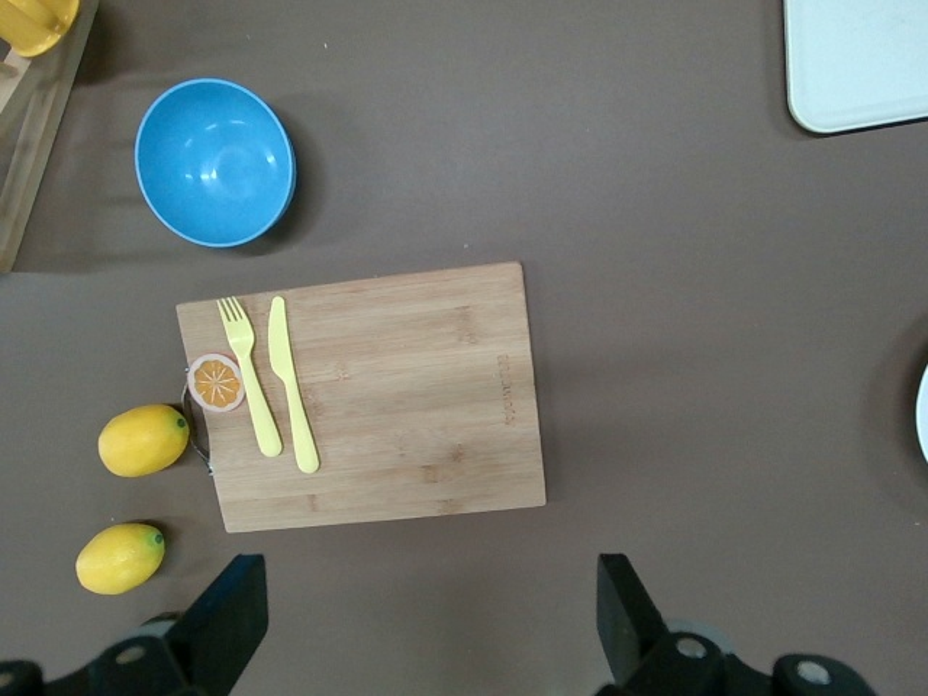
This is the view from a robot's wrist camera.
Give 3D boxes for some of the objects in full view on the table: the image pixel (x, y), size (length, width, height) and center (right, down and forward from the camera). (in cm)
blue bowl: [213, 163]; [13.2, 12.6, 5.1]; [-21.3, -16.0, 49.8] cm
yellow lemon: [147, 440]; [7.2, 6.1, 5.8]; [-30.1, 8.4, 54.3] cm
yellow lemon: [122, 557]; [7.5, 6.1, 5.6]; [-33.8, 20.6, 56.8] cm

